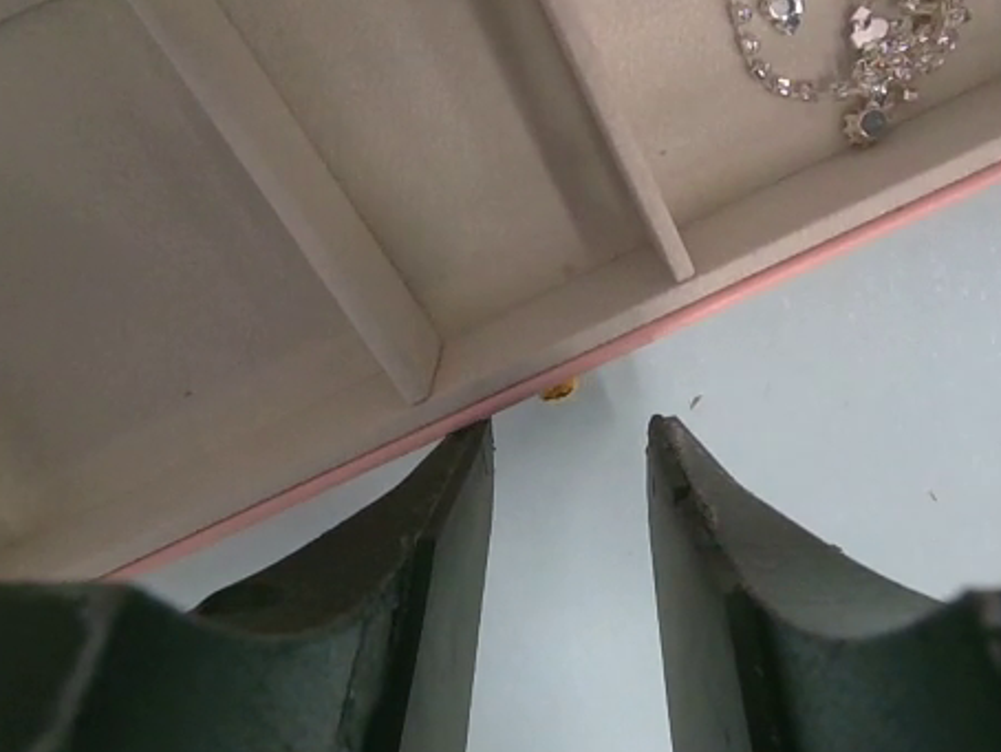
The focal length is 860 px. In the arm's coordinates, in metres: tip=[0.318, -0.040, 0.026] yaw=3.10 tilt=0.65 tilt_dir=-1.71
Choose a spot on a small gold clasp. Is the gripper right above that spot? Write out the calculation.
Small gold clasp: pixel (556, 389)
Where the gripper would land: (558, 402)
Gap right in the picture ~ -0.001 m
Gap up in the picture ~ 0.009 m
Picture right, in the arm's axes = (cos(yaw), sin(yaw)) = (cos(3.10), sin(3.10)) = (-0.999, 0.042)
Picture up, in the arm's axes = (-sin(yaw), cos(yaw)) = (-0.042, -0.999)
Move = gap right * picture right + gap up * picture up = -0.001 * (-0.999, 0.042) + 0.009 * (-0.042, -0.999) = (0.001, -0.009) m
Goal = tip + move = (0.318, -0.040) + (0.001, -0.009) = (0.319, -0.049) m
Distance to move = sqrt(0.001**2 + (-0.009)**2) = 0.009 m
Lined up (within 0.02 m)? 0.009 < 0.02, so yes
